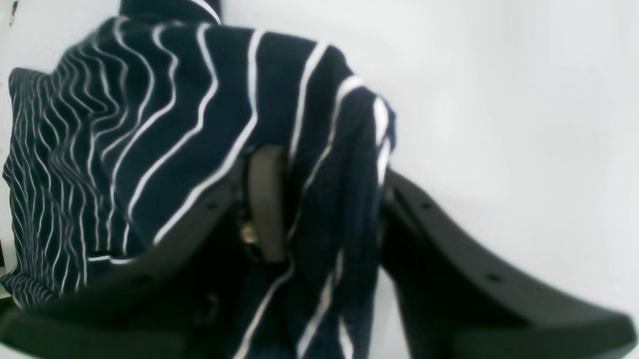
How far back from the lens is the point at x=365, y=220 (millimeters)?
85
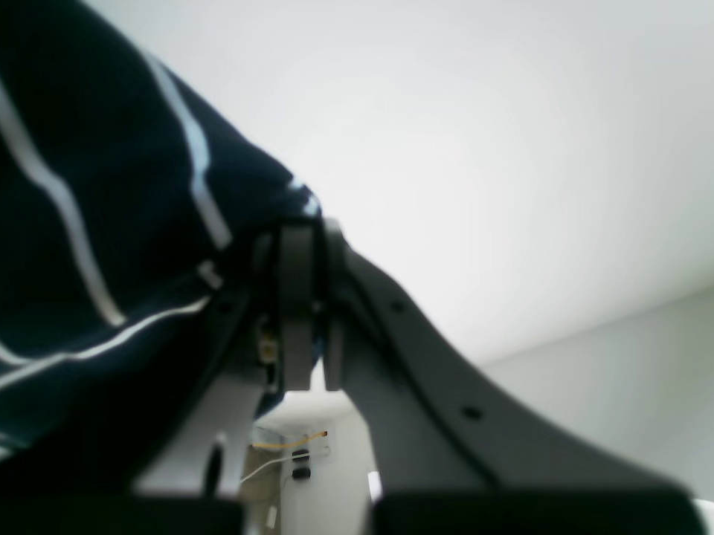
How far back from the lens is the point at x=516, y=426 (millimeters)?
59
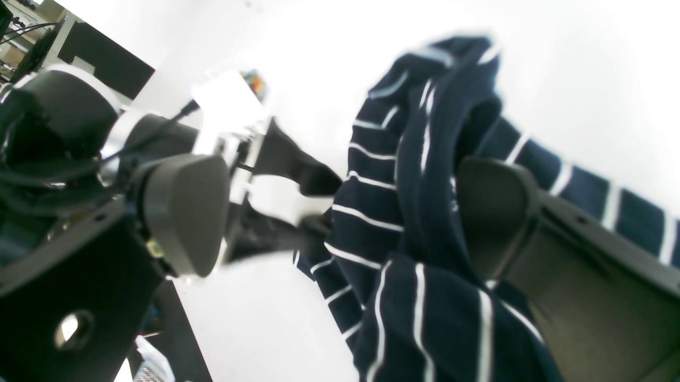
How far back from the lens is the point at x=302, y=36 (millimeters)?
374
